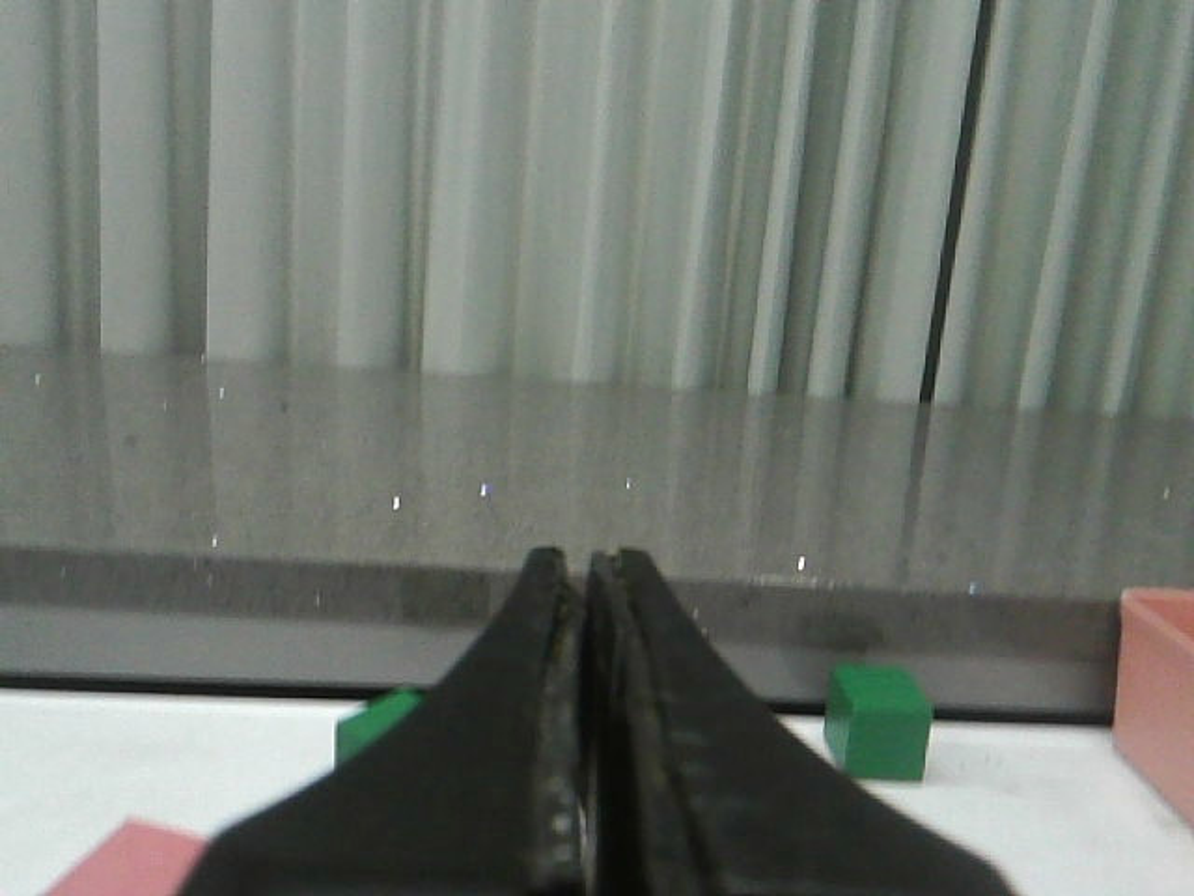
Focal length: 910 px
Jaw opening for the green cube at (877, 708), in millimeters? My estimate is 64 millimeters.
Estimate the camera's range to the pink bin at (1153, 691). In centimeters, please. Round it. Maybe 56 centimeters.
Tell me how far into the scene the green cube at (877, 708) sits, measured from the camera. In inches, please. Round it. The camera is 21 inches from the green cube at (877, 708).
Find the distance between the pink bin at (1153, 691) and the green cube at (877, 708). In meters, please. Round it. About 0.17 meters.
